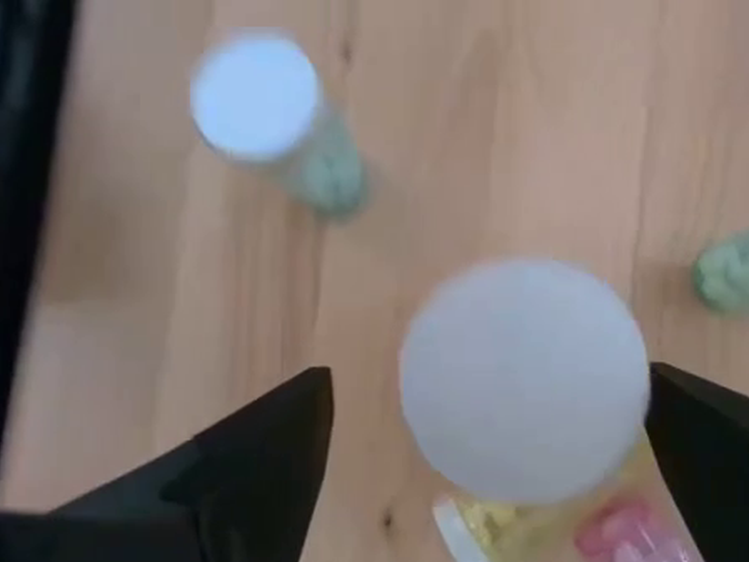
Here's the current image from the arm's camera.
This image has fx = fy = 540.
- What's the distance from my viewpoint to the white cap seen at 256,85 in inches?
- Around 4.3 inches.
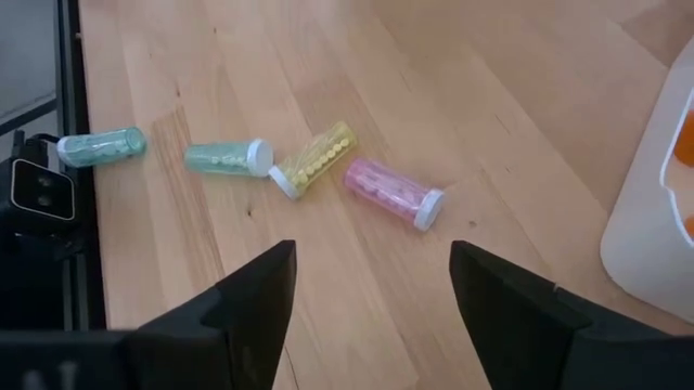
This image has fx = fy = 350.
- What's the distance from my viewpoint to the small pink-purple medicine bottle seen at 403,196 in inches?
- Around 8.6 inches.
